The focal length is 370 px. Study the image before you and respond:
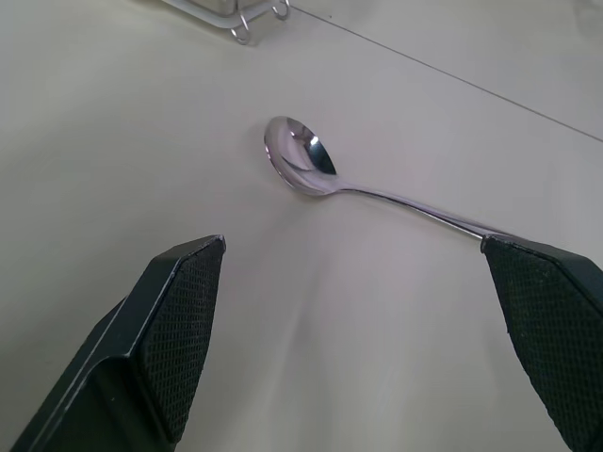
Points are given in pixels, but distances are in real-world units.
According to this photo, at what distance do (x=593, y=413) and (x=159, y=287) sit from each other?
79 mm

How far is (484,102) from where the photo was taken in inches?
11.74

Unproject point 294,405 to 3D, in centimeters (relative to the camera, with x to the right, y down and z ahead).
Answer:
(-0.1, 6.6, 13.6)

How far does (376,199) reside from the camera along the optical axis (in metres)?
0.201

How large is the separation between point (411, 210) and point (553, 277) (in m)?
0.130

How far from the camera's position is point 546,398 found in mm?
74

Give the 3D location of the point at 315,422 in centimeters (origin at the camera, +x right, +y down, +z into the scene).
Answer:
(0.7, 7.2, 13.4)

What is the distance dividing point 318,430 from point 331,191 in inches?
4.38

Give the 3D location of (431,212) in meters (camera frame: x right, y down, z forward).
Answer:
(0.073, -0.007, 0.201)

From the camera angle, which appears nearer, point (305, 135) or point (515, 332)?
point (515, 332)

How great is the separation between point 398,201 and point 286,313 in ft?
0.297

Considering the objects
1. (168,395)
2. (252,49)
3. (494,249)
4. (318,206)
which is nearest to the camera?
(168,395)

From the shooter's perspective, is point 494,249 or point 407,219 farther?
point 407,219

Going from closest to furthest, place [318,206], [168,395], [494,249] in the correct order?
[168,395] < [494,249] < [318,206]

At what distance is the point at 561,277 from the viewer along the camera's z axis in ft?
0.232

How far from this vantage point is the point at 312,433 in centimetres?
13.2

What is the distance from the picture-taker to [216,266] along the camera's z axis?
9.6 centimetres

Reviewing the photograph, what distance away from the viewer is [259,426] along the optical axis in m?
0.128

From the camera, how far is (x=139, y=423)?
60mm

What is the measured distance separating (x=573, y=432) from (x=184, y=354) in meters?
0.073

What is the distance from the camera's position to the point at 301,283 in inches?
6.49

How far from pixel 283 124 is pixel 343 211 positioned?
0.198 feet

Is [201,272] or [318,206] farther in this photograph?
[318,206]
